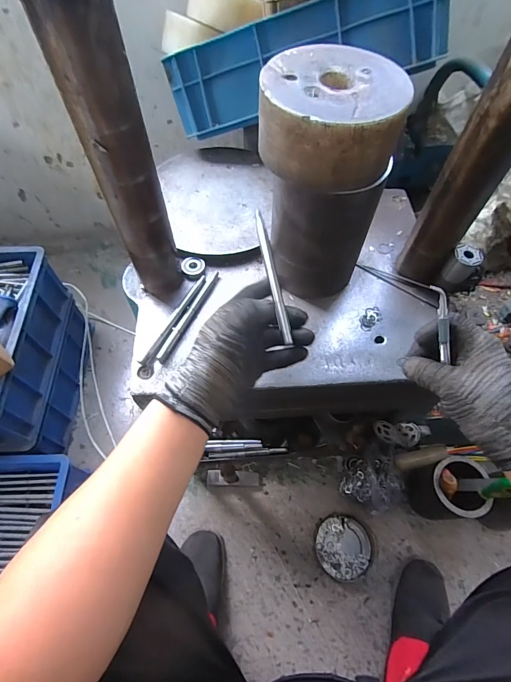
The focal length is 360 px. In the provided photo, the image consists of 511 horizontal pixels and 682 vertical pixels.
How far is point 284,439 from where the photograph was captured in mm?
798

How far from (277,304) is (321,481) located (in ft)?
1.901

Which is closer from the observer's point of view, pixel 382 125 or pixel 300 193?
pixel 382 125

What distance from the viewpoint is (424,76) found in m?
0.700

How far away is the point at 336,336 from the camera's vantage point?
19.76 inches

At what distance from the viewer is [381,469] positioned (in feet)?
2.559

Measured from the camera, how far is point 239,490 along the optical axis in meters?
0.801

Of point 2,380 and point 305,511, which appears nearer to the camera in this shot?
point 2,380

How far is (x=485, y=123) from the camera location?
14.20 inches

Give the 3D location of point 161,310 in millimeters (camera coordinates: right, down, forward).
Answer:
(-139, -45, 531)

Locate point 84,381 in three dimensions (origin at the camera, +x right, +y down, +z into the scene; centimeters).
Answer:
(-44.4, 10.6, 92.8)

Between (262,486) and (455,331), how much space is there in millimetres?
594

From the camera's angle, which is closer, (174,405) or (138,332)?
(174,405)

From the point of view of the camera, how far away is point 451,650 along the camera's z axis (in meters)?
0.396

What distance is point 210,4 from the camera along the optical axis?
0.633 meters

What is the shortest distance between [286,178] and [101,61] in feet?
0.613

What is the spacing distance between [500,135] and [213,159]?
46.4cm

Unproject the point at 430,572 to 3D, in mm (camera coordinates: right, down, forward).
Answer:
(353, 466, 700)

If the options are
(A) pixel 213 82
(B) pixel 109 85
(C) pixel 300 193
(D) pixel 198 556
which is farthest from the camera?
(D) pixel 198 556

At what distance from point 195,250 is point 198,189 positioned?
0.142 meters

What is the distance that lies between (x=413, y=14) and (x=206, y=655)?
856mm

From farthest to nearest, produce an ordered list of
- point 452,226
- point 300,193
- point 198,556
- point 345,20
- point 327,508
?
point 327,508, point 198,556, point 345,20, point 452,226, point 300,193

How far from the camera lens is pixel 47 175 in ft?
3.317
